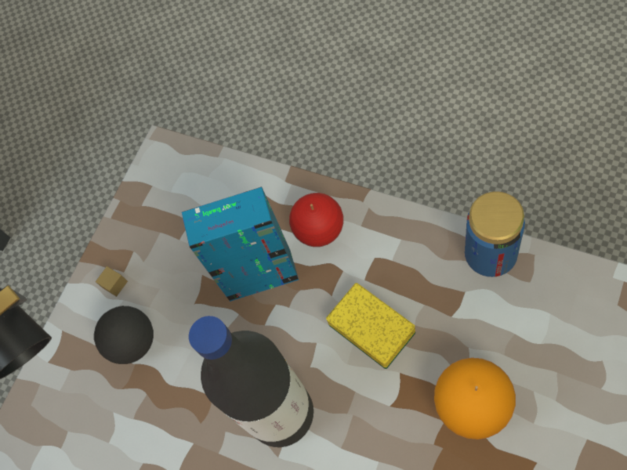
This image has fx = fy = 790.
Could you estimate how far the jar seen at (x=494, y=233) is from the camera? That's 81.0 centimeters.
what depth is the ball seen at (x=123, y=334) at The camera is 87.5 centimeters from the ball seen at (x=123, y=334).
How far does the camera sit from the block seen at (x=111, y=281)? Roughly 94.8 centimeters from the viewpoint.
Guess how far the sponge seen at (x=371, y=325) is from the lens. The sponge seen at (x=371, y=325) sits about 87.6 centimeters away.
What's the camera depth reading for the point at (x=519, y=27)? Roughly 189.5 centimeters from the viewpoint.
